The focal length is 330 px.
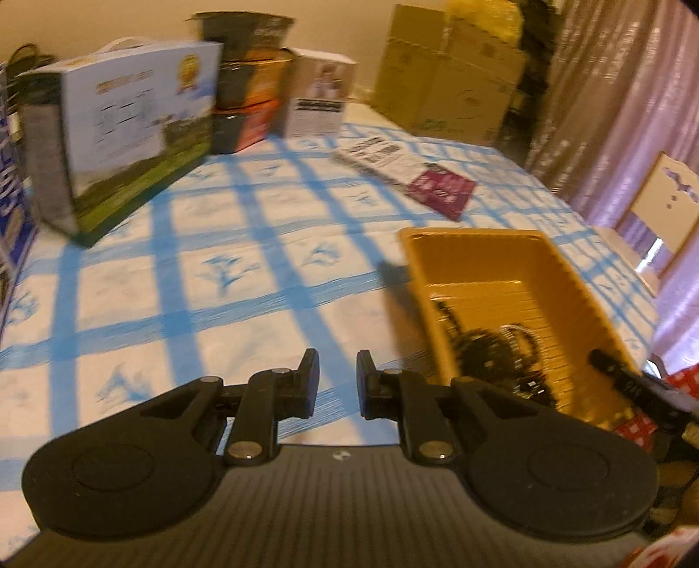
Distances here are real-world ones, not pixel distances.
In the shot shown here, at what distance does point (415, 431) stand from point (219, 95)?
0.546 metres

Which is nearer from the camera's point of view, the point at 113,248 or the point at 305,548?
the point at 305,548

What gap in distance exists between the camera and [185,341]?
0.251 meters

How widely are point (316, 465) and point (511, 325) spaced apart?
1.137 ft

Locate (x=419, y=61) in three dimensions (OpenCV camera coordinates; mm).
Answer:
(228, -628, 780)

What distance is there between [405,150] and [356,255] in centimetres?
39.9

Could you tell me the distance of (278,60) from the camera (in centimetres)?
49.0

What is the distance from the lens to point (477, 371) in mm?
270

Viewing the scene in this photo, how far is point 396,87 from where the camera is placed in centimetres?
89.2

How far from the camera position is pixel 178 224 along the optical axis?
35.4cm

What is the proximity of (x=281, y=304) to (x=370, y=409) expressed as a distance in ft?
0.731

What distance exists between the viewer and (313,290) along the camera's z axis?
33.2cm

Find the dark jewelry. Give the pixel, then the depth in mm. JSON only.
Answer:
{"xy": [494, 350], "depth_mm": 276}

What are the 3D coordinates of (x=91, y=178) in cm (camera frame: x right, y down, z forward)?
(-26.2, -10.3, 25.6)

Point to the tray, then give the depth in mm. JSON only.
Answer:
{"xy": [564, 280], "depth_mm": 328}

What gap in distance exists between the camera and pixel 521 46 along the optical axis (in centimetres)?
119.6

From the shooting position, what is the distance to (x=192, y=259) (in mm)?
320

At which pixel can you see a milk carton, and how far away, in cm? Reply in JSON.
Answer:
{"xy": [127, 144], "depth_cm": 29.2}

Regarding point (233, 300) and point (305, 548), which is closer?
point (305, 548)
